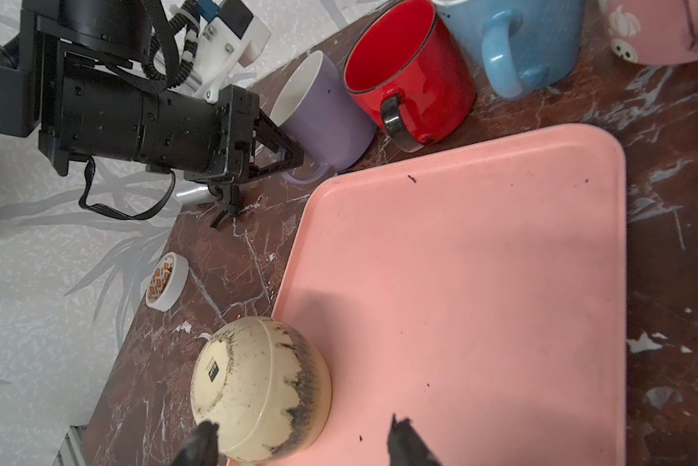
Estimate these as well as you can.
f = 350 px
Which half of the picture would contain the part of the pink tray located at x=455, y=286, left or right, after a flip that keeps the left and right edges where they are? Answer: right
What sign is the pink tray located at x=455, y=286's horizontal offset from centre if leftward counts as positive, positive or negative? Answer: negative
